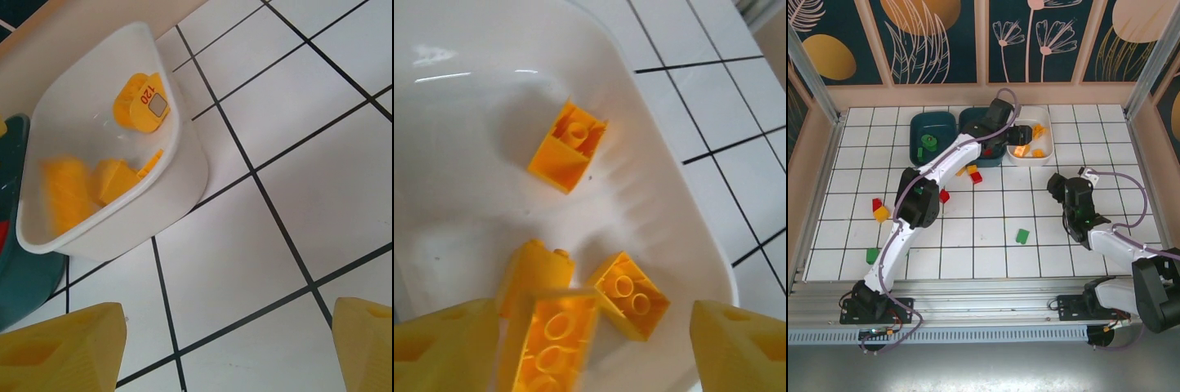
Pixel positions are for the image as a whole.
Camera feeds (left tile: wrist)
To aim the arm at the labelled brick seen at (x=140, y=102), jog it 7.9 cm left and 1.8 cm up.
The axial distance from the jaws to the labelled brick seen at (x=140, y=102) is 24.9 cm.
